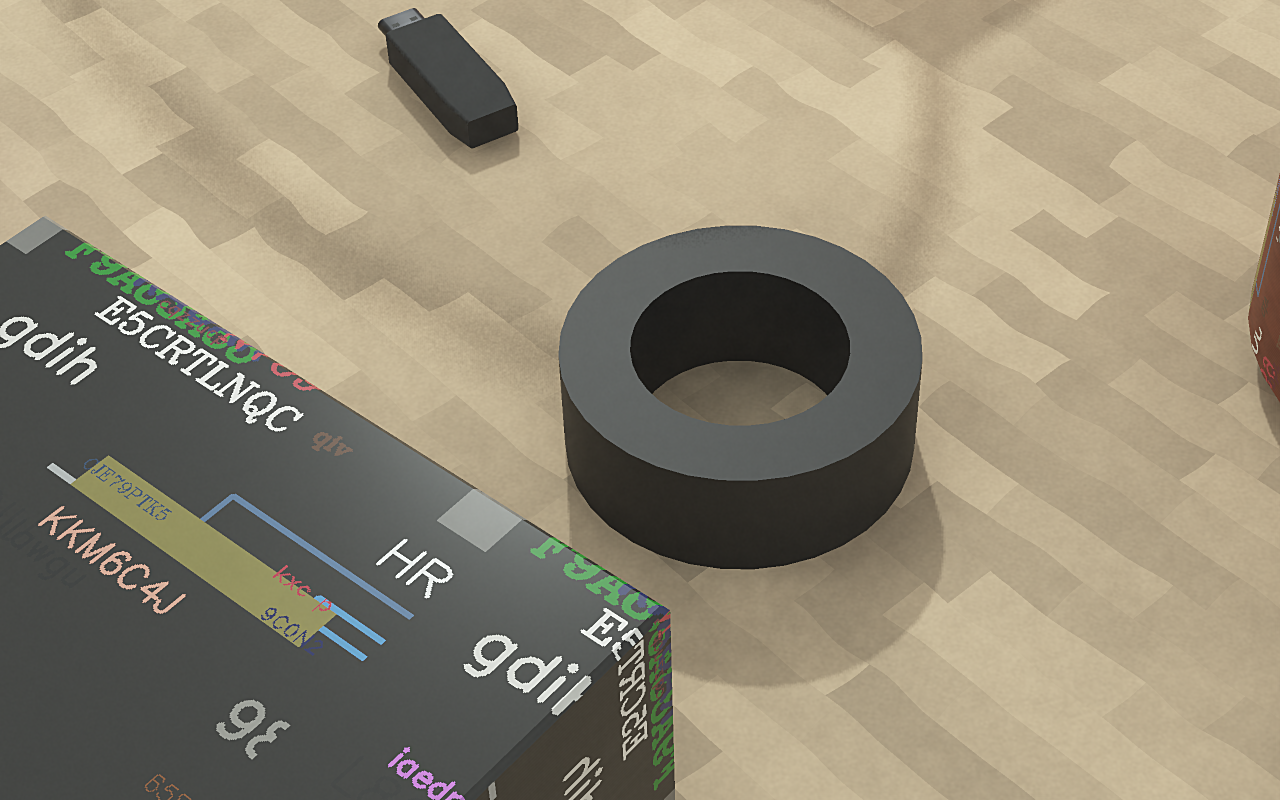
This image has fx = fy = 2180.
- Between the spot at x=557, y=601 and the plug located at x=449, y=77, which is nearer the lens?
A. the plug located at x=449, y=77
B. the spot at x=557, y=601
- B
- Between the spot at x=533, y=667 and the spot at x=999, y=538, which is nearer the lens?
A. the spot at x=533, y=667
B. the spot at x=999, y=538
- A
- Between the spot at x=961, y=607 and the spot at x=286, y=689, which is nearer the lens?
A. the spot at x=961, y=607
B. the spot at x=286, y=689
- B
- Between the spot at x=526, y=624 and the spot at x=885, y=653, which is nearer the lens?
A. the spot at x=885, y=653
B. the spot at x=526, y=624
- B
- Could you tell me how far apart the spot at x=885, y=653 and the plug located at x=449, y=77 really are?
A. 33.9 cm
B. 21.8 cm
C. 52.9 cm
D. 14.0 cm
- D
